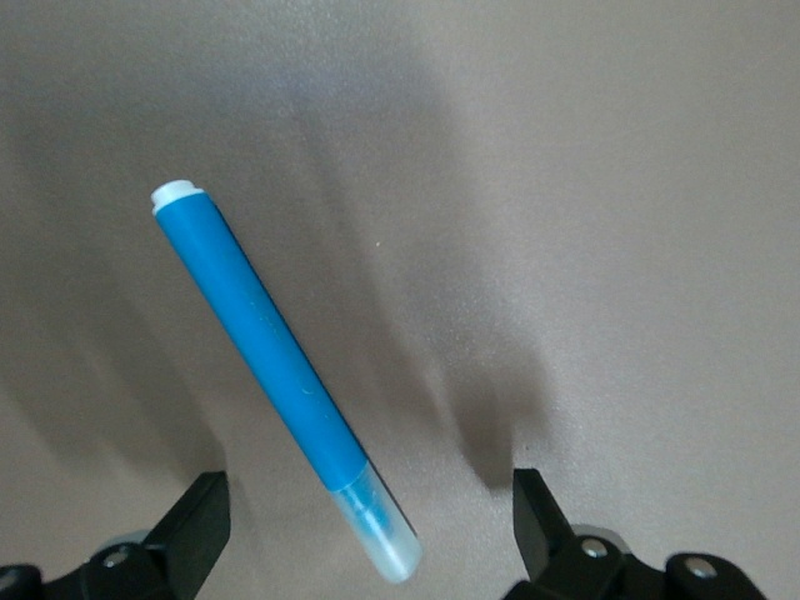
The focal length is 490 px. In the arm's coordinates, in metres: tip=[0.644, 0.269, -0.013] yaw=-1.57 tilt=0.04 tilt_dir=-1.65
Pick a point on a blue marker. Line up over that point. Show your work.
Blue marker: pixel (190, 219)
Where the gripper would land: (371, 478)
Error right in the picture ≈ -0.047 m
Error up in the picture ≈ 0.087 m
Picture right, in the arm's axes = (cos(yaw), sin(yaw)) = (cos(-1.57), sin(-1.57)) = (0.001, -1.000)
Picture up, in the arm's axes = (-sin(yaw), cos(yaw)) = (1.000, 0.001)
Move = error right · picture right + error up · picture up = -0.047 · (0.001, -1.000) + 0.087 · (1.000, 0.001) = (0.087, 0.047) m
New position = tip + move = (0.644, 0.269) + (0.087, 0.047) = (0.731, 0.316) m
Length of the move = √(0.087² + 0.047²) = 0.099 m
Already lined up (within 0.02 m)? 0.099 ≥ 0.02, so no
